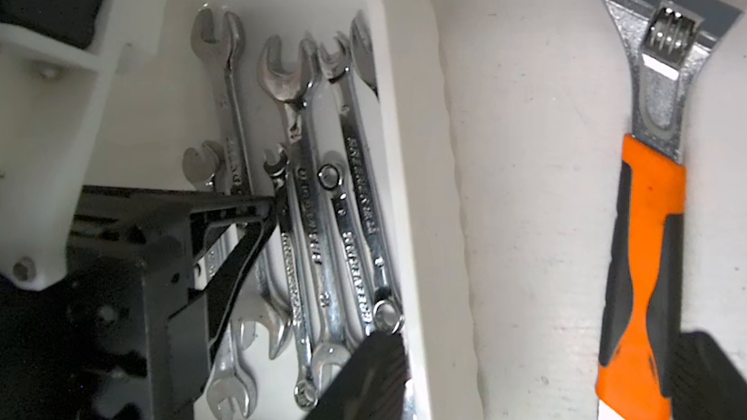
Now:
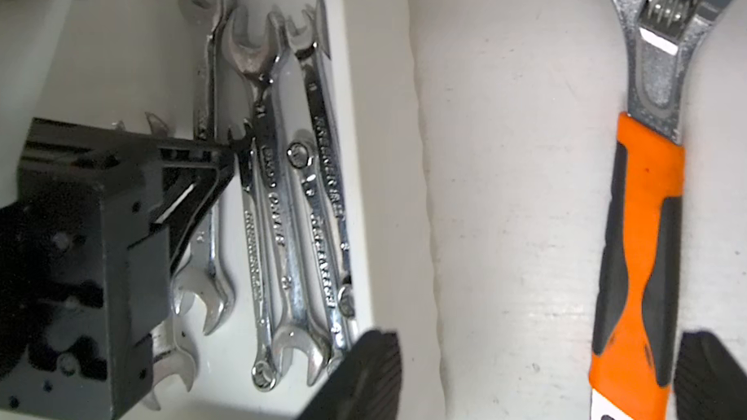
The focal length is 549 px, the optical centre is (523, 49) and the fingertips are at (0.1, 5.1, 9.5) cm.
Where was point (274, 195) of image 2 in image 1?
[310, 215]
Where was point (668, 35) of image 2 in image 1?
[669, 61]
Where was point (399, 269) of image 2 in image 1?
[439, 283]
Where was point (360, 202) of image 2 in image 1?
[407, 220]
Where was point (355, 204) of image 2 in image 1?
[400, 223]
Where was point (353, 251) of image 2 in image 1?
[393, 267]
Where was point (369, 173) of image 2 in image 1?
[413, 193]
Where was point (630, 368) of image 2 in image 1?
[635, 379]
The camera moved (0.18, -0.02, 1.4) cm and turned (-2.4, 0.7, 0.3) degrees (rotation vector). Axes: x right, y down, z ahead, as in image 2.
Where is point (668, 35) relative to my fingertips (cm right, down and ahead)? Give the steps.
Same point in image 1: (669, 61)
Lens distortion: small
Corrected for the turn = (669, 61) rotated by (2.4, -0.7, -0.3) degrees = (662, 37)
Disparity in x = 662 - 668 = -6 px, too small to triangulate
Estimated depth ≈ 18.0 cm
Right of the camera = (x - centre x) * depth / focal length = (668 - 523) * 18.0 / 549 = 4.8 cm
Down from the camera = (y - centre y) * depth / focal length = (35 - 49) * 18.0 / 549 = -0.5 cm
From the fingertips = (right, down, depth) - fingertips = (4.8, -0.5, 18.0) - (0.1, 5.1, 9.5) = (4.7, -5.6, 8.5) cm
Between the fingers? no
